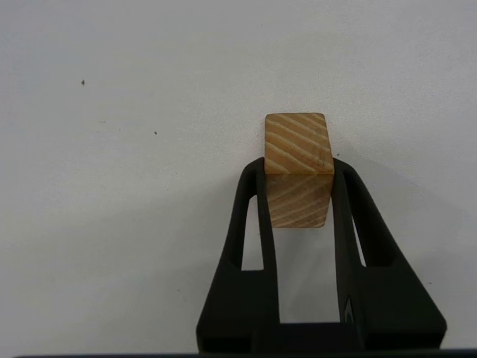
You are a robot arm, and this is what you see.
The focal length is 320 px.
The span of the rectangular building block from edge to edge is 0.024 m.
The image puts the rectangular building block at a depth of 0.115 m.
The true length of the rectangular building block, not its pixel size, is 0.048 m.
